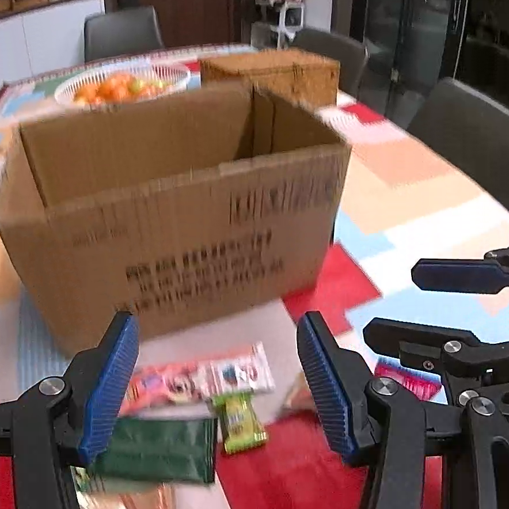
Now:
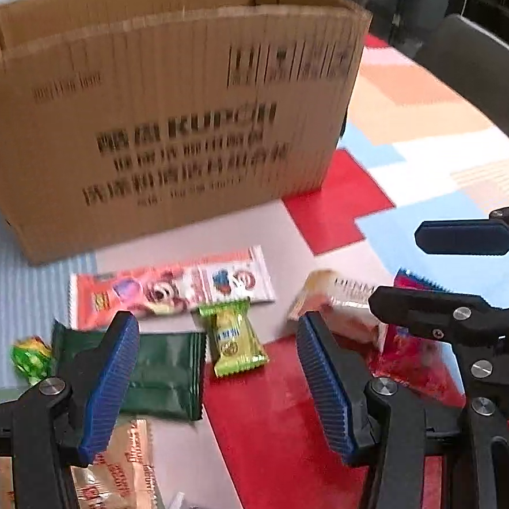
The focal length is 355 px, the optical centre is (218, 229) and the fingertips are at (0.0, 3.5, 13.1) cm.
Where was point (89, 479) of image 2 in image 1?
out of view
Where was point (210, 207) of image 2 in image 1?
[219, 309]
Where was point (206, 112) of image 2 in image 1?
[213, 245]
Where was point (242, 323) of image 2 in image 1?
[246, 410]
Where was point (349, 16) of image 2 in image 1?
[332, 153]
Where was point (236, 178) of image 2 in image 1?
[240, 289]
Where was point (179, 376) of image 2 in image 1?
[196, 452]
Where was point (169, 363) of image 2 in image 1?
[188, 443]
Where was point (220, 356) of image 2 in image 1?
[229, 435]
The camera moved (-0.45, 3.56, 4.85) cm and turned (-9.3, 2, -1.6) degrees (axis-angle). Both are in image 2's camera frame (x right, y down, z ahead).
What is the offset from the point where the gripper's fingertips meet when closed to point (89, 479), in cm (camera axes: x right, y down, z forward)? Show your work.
In image 1: out of view, so can't triangulate
Estimated depth ≈ 11.6 cm
Right of the camera ≈ -5.5 cm
Down from the camera ≈ 10.6 cm
From the fingertips = (right, down, depth) - fingertips = (-5.5, 10.6, 11.6) - (0.0, 3.5, 13.1) = (-5.5, 7.1, -1.5) cm
If I closed now, would that point be between the fingertips? no
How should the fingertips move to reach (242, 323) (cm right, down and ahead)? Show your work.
In image 1: (246, 410)
Lens distortion: too large to triangulate
Estimated depth ≈ 19.5 cm
Right of the camera ≈ 1.4 cm
Down from the camera ≈ 5.3 cm
From the fingertips = (right, down, depth) - fingertips = (1.4, 5.3, 19.5) - (0.0, 3.5, 13.1) = (1.4, 1.8, 6.4) cm
If I closed now, would that point be between the fingertips? no
